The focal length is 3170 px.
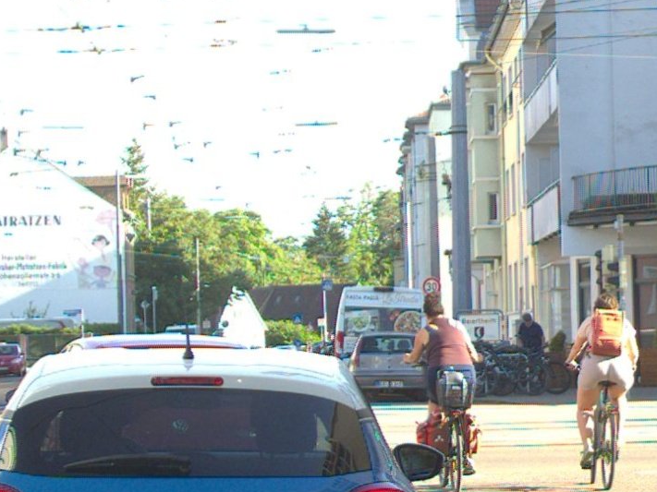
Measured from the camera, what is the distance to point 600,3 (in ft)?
239

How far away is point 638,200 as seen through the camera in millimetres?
72454

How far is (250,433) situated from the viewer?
33.6ft

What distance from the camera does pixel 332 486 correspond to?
10.1 metres

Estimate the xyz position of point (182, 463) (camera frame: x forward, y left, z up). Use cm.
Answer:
(1012, 46, -69)

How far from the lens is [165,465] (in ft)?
38.5

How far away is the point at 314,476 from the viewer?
1018cm

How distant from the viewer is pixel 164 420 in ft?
33.7

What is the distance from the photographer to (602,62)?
239 ft

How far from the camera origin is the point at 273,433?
33.7 feet
